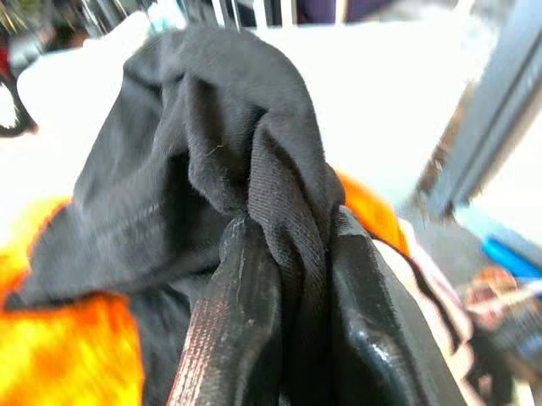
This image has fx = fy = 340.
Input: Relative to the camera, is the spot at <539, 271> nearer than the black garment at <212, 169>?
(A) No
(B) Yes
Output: A
